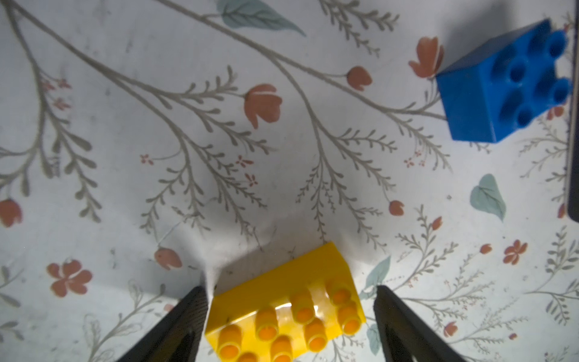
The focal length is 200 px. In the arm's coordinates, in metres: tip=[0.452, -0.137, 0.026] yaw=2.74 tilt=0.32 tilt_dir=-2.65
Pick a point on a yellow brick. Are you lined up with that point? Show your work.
Yellow brick: at (283, 308)
Spot straight below the gripper: (288, 295)
Gap right in the image ≈ -0.004 m
Gap up in the image ≈ 0.005 m (as if seen from straight overhead; perspective puts the point's pixel below the landing spot)
Image right, in the arm's axes = (cos(yaw), sin(yaw)) = (cos(2.74), sin(2.74)) = (-0.920, 0.391)
Image up, in the arm's axes = (-sin(yaw), cos(yaw)) = (-0.391, -0.920)
Move = gap right × image right + gap up × image up = -0.004 × (-0.920, 0.391) + 0.005 × (-0.391, -0.920) = (0.002, -0.006) m
Target = tip + move = (0.452, -0.137) + (0.002, -0.006) = (0.454, -0.143) m
Distance to move = √(0.002² + (-0.006)²) = 0.006 m
Lined up (within 0.02 m)? 0.006 < 0.02, so yes
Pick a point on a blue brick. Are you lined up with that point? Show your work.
Blue brick: at (488, 103)
Spot straight below the gripper: (288, 295)
Gap right in the image ≈ 0.075 m
Gap up in the image ≈ 0.081 m
Image right, in the arm's axes = (cos(yaw), sin(yaw)) = (cos(2.74), sin(2.74)) = (-0.920, 0.391)
Image up, in the arm's axes = (-sin(yaw), cos(yaw)) = (-0.391, -0.920)
Move = gap right × image right + gap up × image up = 0.075 × (-0.920, 0.391) + 0.081 × (-0.391, -0.920) = (-0.101, -0.045) m
Target = tip + move = (0.452, -0.137) + (-0.101, -0.045) = (0.351, -0.182) m
Distance to move = √((-0.101)² + (-0.045)²) = 0.111 m
Lined up (within 0.02 m)? 0.111 ≥ 0.02, so no
